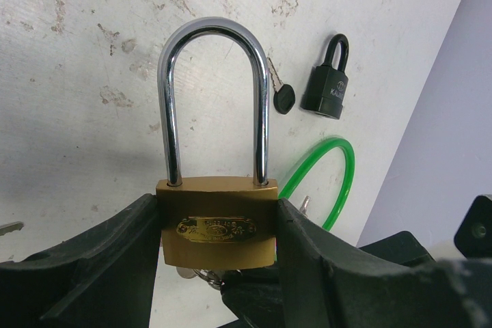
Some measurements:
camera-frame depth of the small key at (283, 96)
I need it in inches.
11.4 inches

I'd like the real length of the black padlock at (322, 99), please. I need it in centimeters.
9.1 centimeters

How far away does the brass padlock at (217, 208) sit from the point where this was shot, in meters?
0.134 meters

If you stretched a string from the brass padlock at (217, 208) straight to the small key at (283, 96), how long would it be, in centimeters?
18.9 centimeters

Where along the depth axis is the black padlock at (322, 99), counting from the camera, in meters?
0.307 meters

